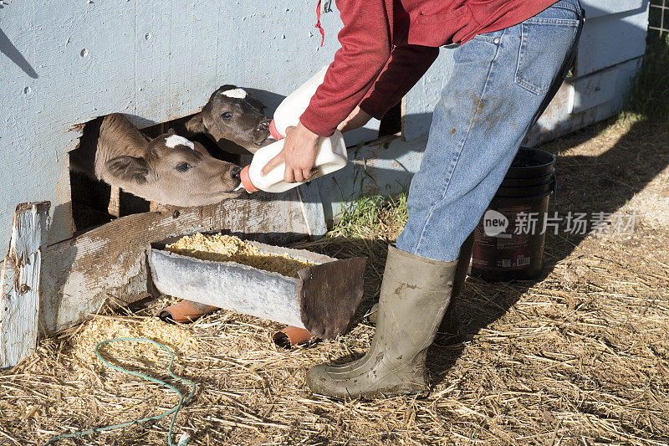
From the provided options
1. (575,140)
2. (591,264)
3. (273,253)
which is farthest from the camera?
(575,140)

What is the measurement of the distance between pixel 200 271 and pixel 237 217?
852mm

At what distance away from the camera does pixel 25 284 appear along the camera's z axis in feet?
10.7

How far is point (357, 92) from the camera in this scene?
233cm

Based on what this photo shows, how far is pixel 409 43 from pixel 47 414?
7.01 feet

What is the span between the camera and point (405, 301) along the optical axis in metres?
2.79

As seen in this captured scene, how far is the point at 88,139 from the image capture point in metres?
4.09

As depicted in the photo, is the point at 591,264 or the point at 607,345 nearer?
the point at 607,345

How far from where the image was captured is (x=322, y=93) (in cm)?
240

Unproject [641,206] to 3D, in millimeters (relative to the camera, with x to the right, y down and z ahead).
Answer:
(2377, -129, 5332)

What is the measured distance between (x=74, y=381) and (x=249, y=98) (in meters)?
1.85

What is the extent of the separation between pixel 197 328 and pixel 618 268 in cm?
264

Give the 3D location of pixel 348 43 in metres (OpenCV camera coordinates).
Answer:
(0.05, -0.59, 2.27)

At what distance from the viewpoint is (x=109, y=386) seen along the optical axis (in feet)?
10.3

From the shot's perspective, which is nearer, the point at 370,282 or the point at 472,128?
the point at 472,128

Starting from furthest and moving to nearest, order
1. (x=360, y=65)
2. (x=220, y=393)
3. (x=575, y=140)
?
(x=575, y=140)
(x=220, y=393)
(x=360, y=65)

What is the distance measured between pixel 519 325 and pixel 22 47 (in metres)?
2.81

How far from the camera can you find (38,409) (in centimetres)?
296

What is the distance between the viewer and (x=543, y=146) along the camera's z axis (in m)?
6.50

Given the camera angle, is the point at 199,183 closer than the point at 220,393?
No

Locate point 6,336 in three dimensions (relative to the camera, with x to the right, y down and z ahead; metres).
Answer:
(-1.54, 0.53, 3.24)

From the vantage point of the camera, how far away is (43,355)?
3.36m

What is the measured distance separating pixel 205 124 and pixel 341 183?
42.3 inches
